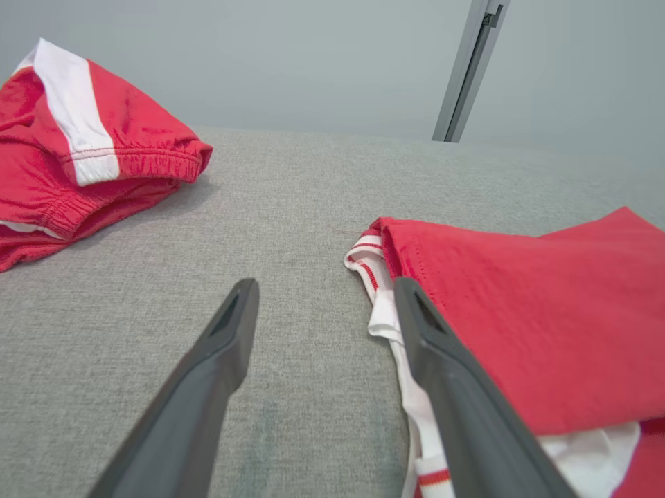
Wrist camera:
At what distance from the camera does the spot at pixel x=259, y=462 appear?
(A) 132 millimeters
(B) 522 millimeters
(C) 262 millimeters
(A) 132 millimeters
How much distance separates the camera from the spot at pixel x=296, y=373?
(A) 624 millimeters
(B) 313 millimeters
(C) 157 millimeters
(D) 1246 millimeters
(C) 157 millimeters
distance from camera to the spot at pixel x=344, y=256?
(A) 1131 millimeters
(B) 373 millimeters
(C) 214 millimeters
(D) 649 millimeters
(C) 214 millimeters
